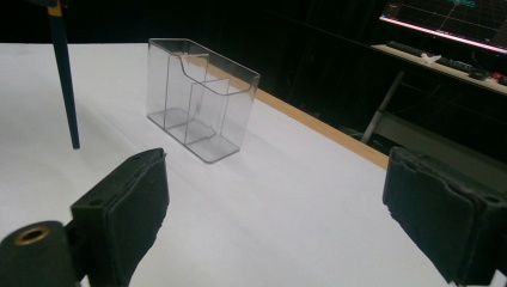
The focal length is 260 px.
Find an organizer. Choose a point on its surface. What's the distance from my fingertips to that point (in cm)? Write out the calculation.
Where the fingertips would meet: pixel (273, 158), depth ≈ 11.2 cm
Organizer: pixel (201, 85), depth ≈ 26.3 cm
Forward = object depth − fingertip depth = 26.3 − 11.2 = 15.1 cm
Right of the fingertips ≈ -6.1 cm
Down from the fingertips ≈ -6.5 cm
Straight-line distance = √(forward² + right² + down²) = √(15.1² + (-6.1)² + (-6.5)²) = 17.5 cm
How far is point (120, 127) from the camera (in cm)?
31.4
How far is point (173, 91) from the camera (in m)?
0.291
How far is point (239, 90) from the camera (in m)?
0.307
